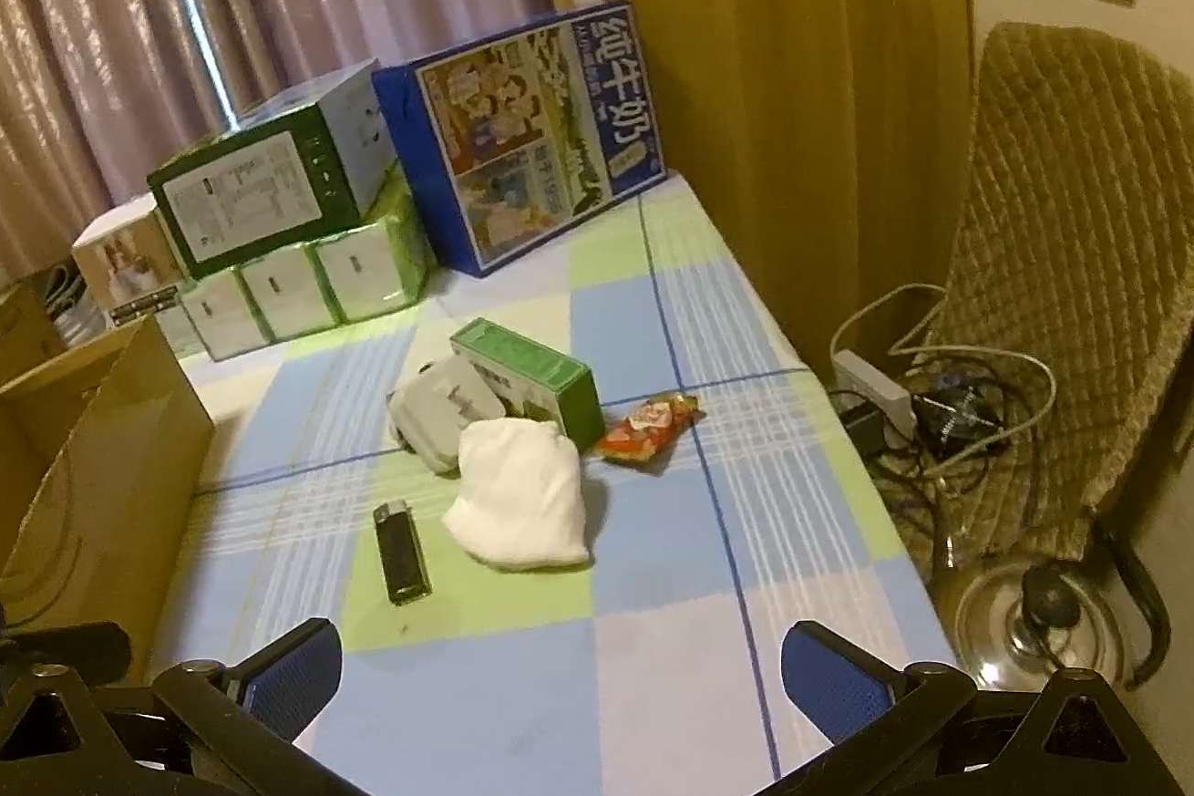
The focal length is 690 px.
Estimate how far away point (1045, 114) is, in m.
0.542
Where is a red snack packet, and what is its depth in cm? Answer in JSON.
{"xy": [650, 425], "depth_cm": 42.5}
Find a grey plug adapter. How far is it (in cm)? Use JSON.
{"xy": [442, 413], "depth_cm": 44.5}
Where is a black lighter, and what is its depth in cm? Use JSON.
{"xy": [399, 554], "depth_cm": 40.4}
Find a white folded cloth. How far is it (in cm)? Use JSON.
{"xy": [522, 504], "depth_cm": 38.0}
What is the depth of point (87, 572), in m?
0.345
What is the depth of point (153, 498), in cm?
44.7
